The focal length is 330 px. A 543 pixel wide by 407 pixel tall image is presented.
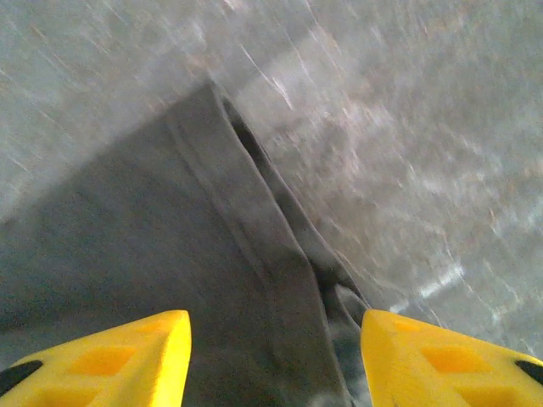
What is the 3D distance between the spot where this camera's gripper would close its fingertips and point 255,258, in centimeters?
5.8

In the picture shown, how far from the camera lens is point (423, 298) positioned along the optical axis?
0.141 meters

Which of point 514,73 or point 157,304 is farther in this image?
point 157,304

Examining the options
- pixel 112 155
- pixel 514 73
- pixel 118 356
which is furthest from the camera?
pixel 112 155

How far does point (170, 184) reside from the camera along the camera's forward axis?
0.508ft

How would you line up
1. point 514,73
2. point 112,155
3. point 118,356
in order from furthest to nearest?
point 112,155
point 514,73
point 118,356

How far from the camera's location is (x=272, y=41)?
130mm

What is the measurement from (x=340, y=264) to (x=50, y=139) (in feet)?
0.454

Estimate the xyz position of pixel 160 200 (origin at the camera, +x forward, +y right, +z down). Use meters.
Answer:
(0.154, -0.053, 0.000)

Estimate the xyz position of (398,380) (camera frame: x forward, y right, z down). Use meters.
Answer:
(0.068, 0.026, 0.037)

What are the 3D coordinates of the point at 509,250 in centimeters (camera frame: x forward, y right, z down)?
(13.4, 9.6, 2.0)

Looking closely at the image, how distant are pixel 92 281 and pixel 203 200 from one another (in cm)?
6.7

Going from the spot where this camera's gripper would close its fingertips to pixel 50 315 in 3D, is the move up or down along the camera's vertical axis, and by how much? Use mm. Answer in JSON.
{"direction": "down", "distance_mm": 22}

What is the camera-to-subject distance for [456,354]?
0.070m

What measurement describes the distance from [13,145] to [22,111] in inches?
0.64

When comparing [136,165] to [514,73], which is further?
[136,165]

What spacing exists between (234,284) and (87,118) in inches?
3.85

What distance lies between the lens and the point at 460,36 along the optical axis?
0.405 ft

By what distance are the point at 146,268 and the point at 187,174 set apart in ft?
0.157

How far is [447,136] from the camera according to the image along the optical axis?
0.130 metres

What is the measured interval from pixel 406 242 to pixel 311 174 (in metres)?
0.049

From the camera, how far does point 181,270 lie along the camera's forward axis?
0.153m

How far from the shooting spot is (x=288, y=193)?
13.8cm

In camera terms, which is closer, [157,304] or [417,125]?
[417,125]

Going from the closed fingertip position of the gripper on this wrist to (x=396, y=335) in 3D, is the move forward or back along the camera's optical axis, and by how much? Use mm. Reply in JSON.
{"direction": "back", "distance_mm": 19}

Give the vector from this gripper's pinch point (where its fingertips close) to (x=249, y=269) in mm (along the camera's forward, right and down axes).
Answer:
(58, -12, -4)

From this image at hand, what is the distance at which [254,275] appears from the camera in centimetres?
15.1
